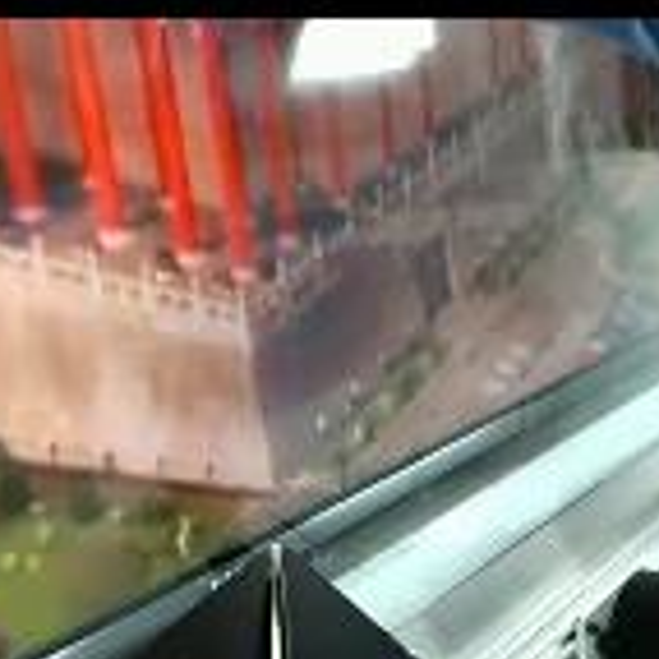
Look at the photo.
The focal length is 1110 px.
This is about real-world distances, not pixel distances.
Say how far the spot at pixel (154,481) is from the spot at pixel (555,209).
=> 34.8 centimeters
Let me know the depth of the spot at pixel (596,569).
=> 70.2 centimeters
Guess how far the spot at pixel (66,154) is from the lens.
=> 40.0 centimeters
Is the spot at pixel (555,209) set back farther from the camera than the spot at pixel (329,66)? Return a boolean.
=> true
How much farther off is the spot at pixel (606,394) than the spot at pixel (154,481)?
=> 30.9 centimeters
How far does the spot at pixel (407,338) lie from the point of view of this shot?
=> 56.7 centimeters
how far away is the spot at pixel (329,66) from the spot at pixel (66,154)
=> 15.9 centimeters
